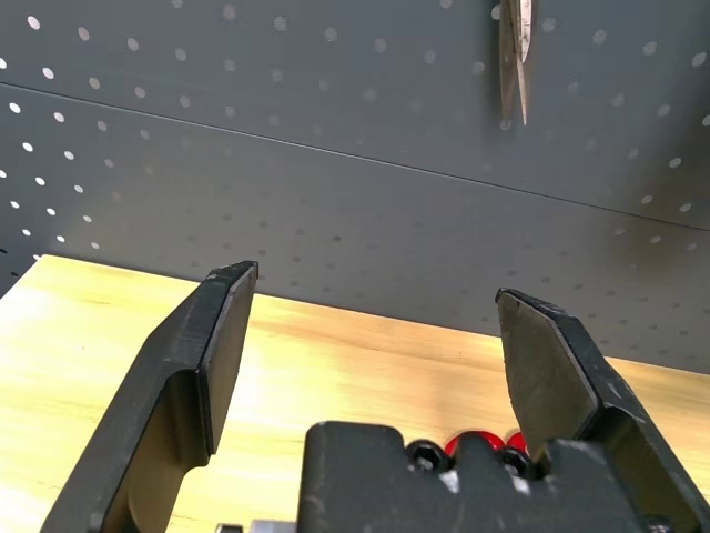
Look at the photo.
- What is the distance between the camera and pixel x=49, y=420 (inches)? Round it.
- Close to 9 in.
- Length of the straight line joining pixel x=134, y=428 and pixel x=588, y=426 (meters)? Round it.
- About 0.08 m.
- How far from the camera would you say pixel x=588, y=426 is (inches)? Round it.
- It's 3 in away.
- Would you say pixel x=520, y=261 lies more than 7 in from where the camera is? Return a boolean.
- true
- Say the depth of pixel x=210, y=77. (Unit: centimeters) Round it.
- About 21 cm.
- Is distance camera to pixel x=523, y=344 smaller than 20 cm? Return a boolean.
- true
